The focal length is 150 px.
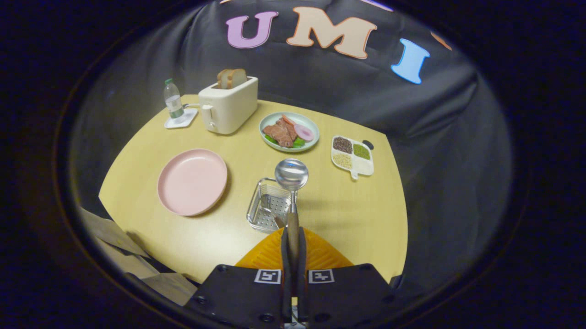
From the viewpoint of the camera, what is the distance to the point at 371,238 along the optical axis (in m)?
0.330

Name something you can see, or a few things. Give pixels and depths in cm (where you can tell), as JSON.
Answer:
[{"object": "pink plate", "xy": [192, 181], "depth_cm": 33.4}, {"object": "wire cutlery holder", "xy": [268, 205]}, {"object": "spoon", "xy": [291, 176]}, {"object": "white toaster", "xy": [229, 107], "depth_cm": 36.6}, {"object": "water bottle", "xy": [173, 101]}]

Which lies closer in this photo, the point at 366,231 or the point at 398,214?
the point at 366,231

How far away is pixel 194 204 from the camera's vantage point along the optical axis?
0.300 meters

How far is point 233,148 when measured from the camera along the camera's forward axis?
0.431 m

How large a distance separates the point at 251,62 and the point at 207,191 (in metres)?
0.675

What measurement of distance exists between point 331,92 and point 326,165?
0.416 m

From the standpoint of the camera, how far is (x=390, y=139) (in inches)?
26.75

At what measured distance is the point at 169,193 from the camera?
0.294 metres

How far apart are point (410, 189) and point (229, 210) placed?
802 mm

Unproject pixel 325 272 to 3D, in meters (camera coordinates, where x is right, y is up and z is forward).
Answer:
(0.016, -0.064, 0.062)

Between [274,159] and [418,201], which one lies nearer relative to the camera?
[274,159]

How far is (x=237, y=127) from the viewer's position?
1.508 feet

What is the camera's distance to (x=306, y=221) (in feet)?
1.107

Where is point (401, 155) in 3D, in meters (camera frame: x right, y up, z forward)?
(0.573, 0.093, 0.670)

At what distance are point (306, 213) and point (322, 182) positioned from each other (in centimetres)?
11.2

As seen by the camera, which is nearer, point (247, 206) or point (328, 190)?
point (247, 206)

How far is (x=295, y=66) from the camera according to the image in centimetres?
50.3
